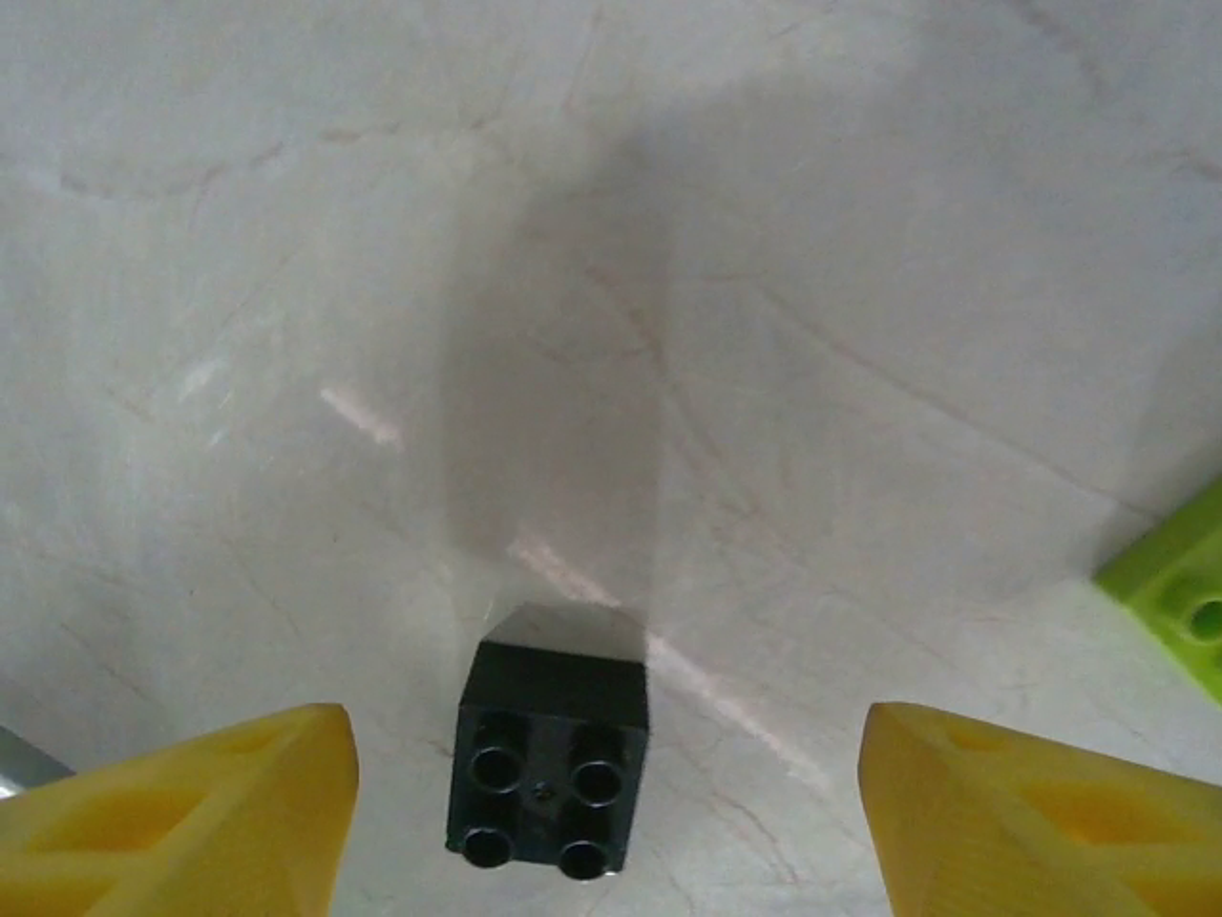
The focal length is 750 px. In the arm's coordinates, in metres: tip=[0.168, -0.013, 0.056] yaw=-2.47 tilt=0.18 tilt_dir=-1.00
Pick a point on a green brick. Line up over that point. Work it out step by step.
Green brick: pixel (1175, 583)
Spot straight below the gripper: (600, 590)
Gap right in the picture ≈ 0.094 m
Gap up in the picture ≈ 0.006 m
Picture right, in the arm's axes = (cos(yaw), sin(yaw)) = (cos(-2.47), sin(-2.47)) = (-0.783, -0.622)
Picture up, in the arm's axes = (-sin(yaw), cos(yaw)) = (0.622, -0.783)
Move = gap right × picture right + gap up × picture up = 0.094 × (-0.783, -0.622) + 0.006 × (0.622, -0.783) = (-0.070, -0.063) m
New position = tip + move = (0.168, -0.013) + (-0.070, -0.063) = (0.098, -0.076) m
Distance to move = √((-0.070)² + (-0.063)²) = 0.094 m
Lined up before the move (within 0.02 m)? 0.094 ≥ 0.02, so no
